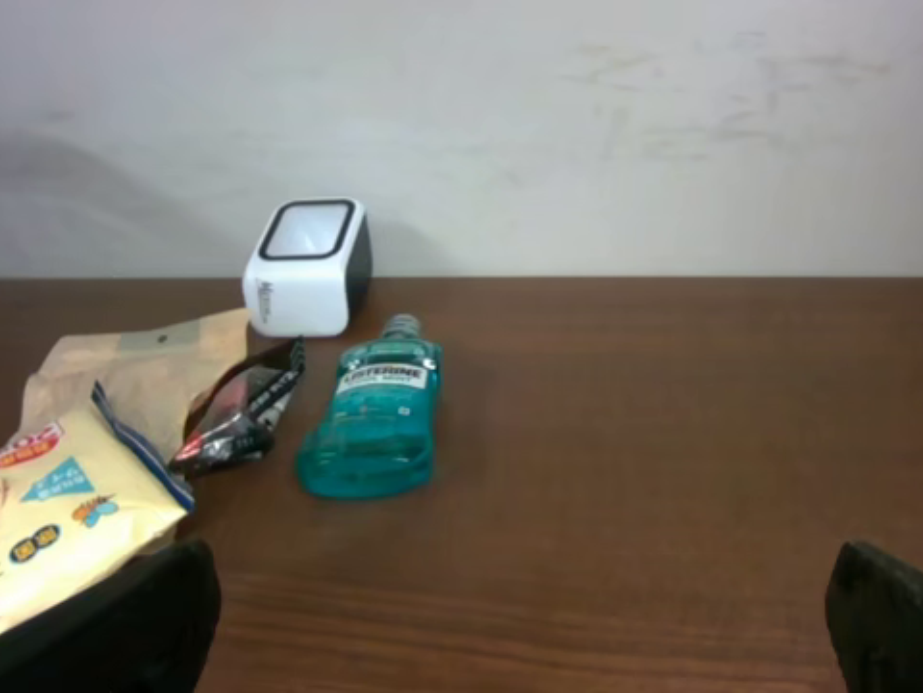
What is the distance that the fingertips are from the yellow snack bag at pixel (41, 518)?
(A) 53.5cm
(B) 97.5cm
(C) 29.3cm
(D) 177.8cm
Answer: C
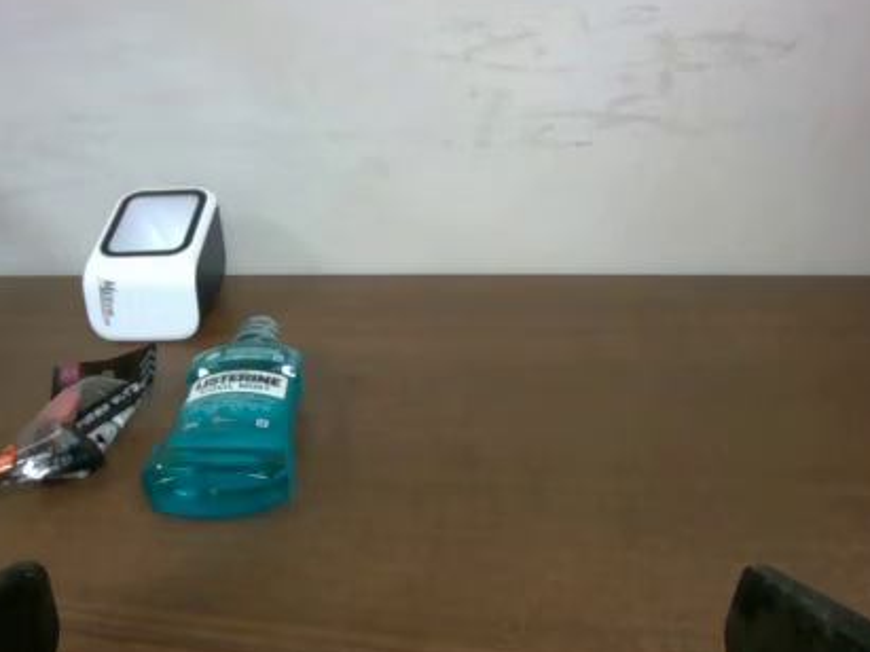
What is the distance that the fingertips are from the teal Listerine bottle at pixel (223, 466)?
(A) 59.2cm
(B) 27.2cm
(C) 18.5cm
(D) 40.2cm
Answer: B
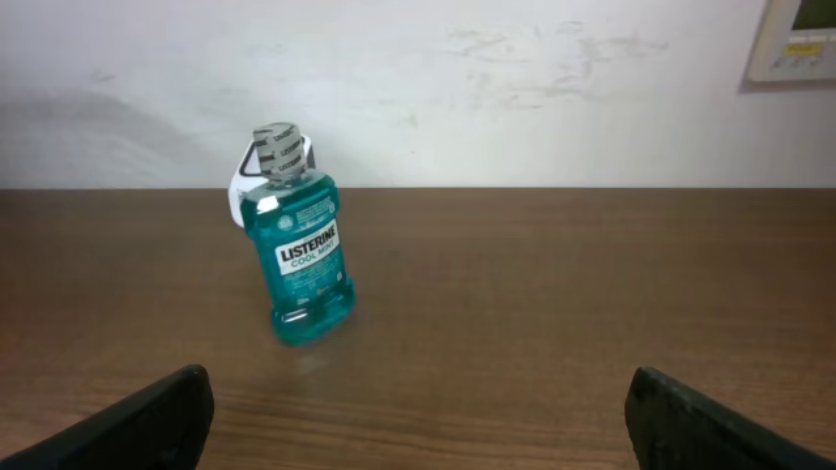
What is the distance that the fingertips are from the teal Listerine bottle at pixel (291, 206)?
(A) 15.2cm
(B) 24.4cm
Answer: B
